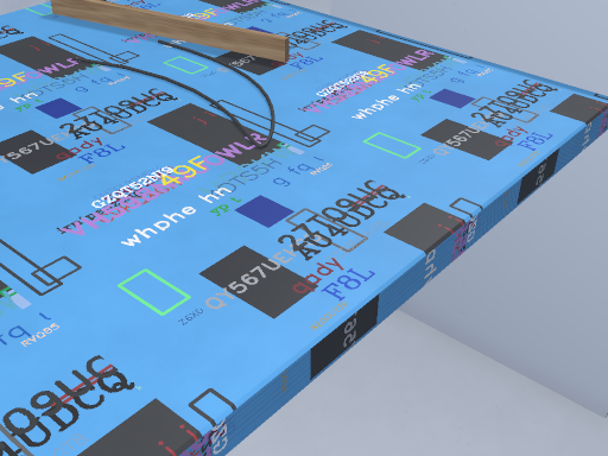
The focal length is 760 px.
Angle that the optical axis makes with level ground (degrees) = 35
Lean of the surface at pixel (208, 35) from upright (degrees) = 0
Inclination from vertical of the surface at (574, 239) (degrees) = 0
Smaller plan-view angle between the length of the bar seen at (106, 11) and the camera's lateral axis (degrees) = 27
